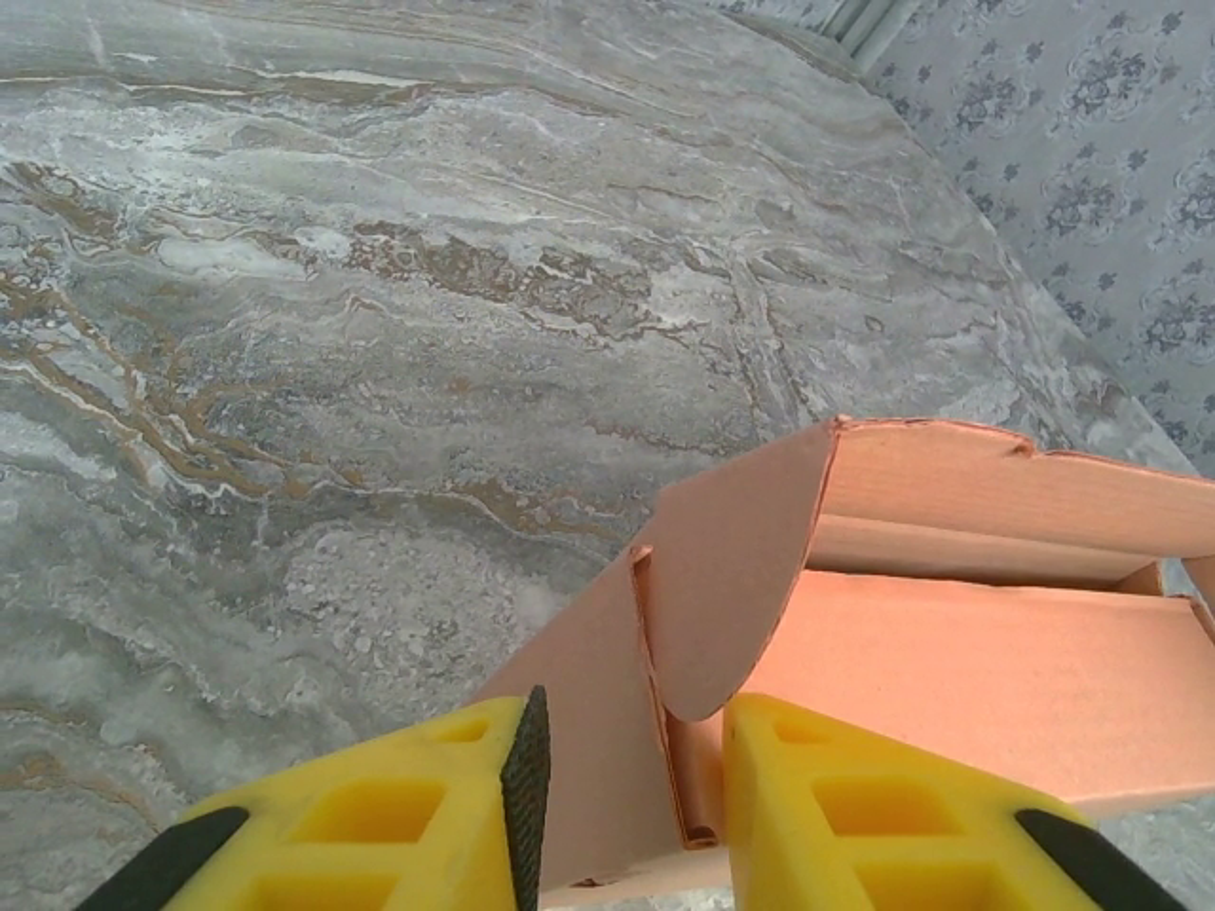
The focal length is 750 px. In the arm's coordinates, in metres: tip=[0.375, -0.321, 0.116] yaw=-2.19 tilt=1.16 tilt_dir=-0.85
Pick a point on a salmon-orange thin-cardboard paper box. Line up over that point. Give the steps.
Salmon-orange thin-cardboard paper box: pixel (938, 583)
Where the gripper would land: (627, 736)
Error right in the picture ≈ 0.059 m
Error up in the picture ≈ 0.033 m
Picture right, in the arm's axes = (cos(yaw), sin(yaw)) = (cos(-2.19), sin(-2.19)) = (-0.580, -0.814)
Picture up, in the arm's axes = (-sin(yaw), cos(yaw)) = (0.814, -0.580)
Move = error right * picture right + error up * picture up = 0.059 * (-0.580, -0.814) + 0.033 * (0.814, -0.580) = (-0.007, -0.067) m
Target = tip + move = (0.375, -0.321) + (-0.007, -0.067) = (0.368, -0.388) m
Distance to move = sqrt((-0.007)^2 + (-0.067)^2) = 0.067 m
Lined up already (within 0.02 m)? 0.067 >= 0.02, so no
